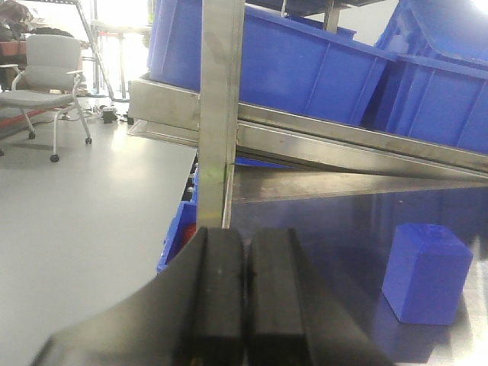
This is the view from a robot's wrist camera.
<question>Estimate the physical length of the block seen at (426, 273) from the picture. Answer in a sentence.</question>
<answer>The actual length of the block seen at (426, 273) is close to 8.3 centimeters.</answer>
